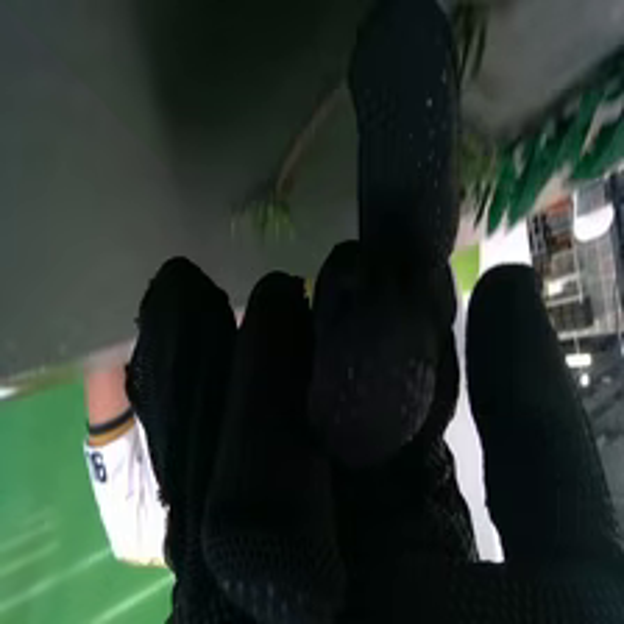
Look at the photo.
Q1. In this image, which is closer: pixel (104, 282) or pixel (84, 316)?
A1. Pixel (104, 282) is the nearer one.

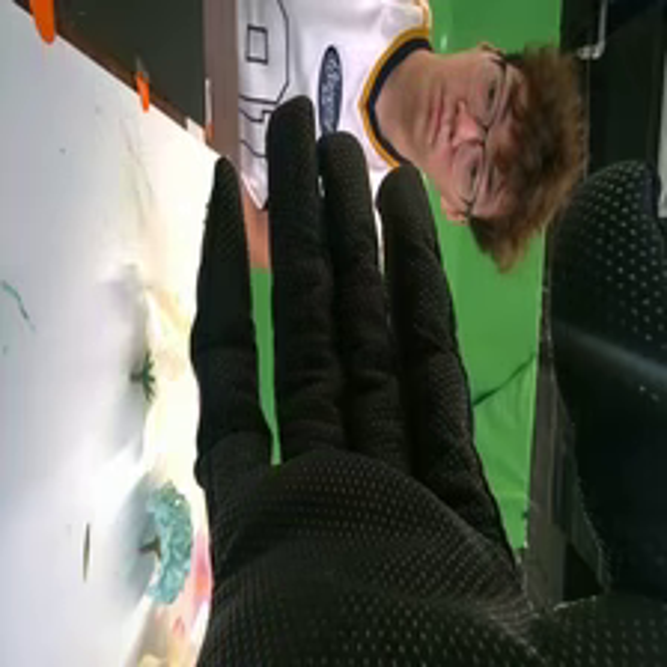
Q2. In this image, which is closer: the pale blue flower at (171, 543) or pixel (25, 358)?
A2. Pixel (25, 358) is the nearer one.

